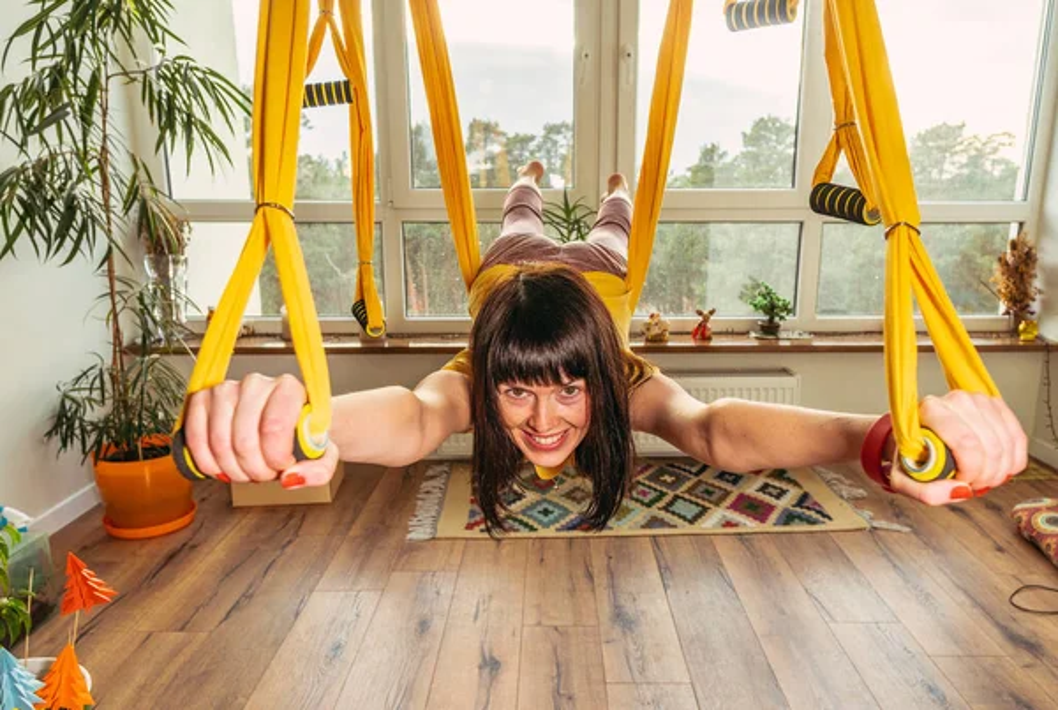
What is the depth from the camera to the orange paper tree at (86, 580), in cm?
86.4
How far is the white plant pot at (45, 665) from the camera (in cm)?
126.6
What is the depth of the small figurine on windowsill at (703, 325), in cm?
303.7
